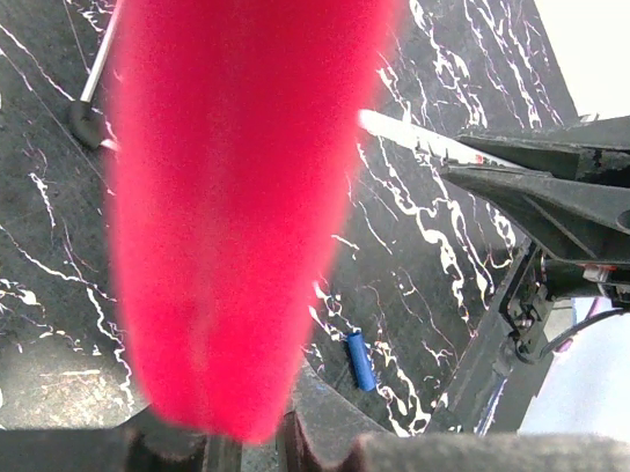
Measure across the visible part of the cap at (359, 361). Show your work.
Real span ≈ 4.7 cm
Edges: (350, 332), (369, 392)
Apparent span = √((369 - 350)² + (392 - 332)²) = 63 px
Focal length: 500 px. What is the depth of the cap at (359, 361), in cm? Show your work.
Depth = focal length × real span / apparent span = 500 × 4.7 / 63 = 37.3 cm
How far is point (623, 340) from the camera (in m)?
0.71
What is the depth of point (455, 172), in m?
0.23
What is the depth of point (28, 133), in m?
0.24
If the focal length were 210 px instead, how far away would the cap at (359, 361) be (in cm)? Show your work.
Depth = focal length × real span / apparent span = 210 × 4.7 / 63 = 15.7 cm
